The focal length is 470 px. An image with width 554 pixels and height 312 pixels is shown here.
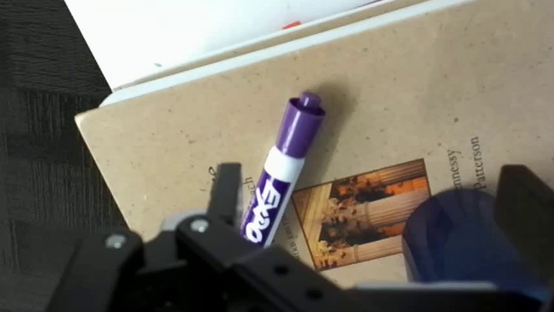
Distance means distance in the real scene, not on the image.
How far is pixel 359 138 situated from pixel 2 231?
116.3 centimetres

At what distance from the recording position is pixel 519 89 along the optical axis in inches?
8.44

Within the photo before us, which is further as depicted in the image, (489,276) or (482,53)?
(482,53)

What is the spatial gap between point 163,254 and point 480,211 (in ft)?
0.515

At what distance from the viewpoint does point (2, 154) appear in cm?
105.4

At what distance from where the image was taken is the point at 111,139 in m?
0.232

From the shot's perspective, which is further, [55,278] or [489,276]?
[55,278]

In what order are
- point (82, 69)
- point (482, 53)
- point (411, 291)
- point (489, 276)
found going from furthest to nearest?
point (82, 69) > point (482, 53) > point (489, 276) > point (411, 291)

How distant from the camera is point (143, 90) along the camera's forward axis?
0.237 meters

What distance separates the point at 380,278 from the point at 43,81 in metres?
0.919

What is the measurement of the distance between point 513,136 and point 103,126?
197 mm

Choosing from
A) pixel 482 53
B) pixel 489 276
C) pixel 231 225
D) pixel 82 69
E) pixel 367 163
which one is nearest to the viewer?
pixel 231 225

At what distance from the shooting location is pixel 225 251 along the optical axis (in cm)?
10.4

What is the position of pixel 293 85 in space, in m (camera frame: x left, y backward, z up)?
(-0.008, -0.217, 0.033)

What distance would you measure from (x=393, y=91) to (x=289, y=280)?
14.7 centimetres

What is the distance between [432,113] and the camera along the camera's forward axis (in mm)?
221

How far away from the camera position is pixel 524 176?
146 millimetres

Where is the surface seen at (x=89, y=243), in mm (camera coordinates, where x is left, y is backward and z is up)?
(42, -106, -19)

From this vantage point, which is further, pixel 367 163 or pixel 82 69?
pixel 82 69

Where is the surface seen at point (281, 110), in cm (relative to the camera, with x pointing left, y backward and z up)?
(-0.2, -22.2, 2.2)

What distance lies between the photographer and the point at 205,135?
0.752ft

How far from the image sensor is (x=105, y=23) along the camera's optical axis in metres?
0.304

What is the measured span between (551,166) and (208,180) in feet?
0.555
